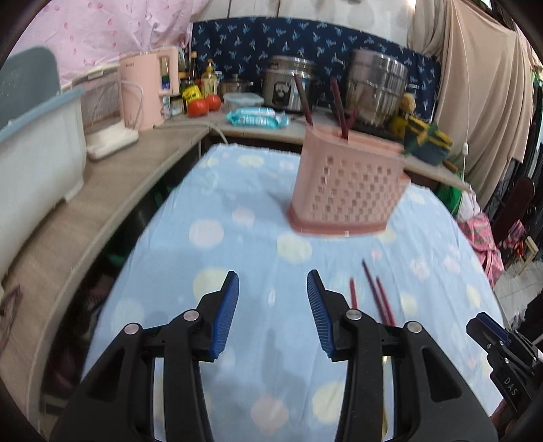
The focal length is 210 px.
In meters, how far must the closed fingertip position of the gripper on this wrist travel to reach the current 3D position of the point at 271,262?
0.130

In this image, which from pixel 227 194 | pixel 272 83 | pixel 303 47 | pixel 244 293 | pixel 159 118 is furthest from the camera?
pixel 303 47

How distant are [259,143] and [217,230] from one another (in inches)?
16.58

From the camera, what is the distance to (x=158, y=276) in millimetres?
220

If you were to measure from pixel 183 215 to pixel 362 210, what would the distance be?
0.892 ft

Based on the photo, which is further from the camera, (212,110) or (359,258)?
(212,110)

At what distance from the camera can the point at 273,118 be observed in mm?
617

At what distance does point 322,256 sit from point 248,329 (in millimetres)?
140

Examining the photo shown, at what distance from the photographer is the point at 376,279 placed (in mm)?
255

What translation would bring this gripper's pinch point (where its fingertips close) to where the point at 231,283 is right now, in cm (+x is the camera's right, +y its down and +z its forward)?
(-2.1, -0.3, -2.7)

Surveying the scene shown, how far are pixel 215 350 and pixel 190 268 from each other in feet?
0.628

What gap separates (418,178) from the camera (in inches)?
27.67

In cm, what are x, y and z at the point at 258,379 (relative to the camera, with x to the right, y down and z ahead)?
(-1.3, 14.9, 15.4)

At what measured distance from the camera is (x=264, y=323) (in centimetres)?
20.1

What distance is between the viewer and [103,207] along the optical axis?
0.758 feet

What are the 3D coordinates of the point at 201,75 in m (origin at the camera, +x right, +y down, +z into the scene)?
(-0.348, -0.718, 0.809)

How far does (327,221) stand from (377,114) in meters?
0.675

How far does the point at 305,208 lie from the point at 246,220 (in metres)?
0.088

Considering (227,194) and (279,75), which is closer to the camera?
(227,194)

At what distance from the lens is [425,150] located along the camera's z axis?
64.1 cm

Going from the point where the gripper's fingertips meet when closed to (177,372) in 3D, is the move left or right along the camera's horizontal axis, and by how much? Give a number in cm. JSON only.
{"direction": "left", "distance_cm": 2.8}

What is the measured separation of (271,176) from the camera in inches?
16.23

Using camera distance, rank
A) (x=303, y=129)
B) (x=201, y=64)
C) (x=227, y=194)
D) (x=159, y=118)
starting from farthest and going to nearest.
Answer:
1. (x=201, y=64)
2. (x=303, y=129)
3. (x=159, y=118)
4. (x=227, y=194)

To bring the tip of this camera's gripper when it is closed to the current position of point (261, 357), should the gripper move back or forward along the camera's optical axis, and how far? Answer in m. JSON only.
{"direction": "forward", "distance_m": 0.042}

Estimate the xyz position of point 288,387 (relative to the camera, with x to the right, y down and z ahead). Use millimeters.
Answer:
(16, 157, 151)

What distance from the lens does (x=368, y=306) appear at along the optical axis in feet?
0.734

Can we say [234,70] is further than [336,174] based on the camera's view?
Yes
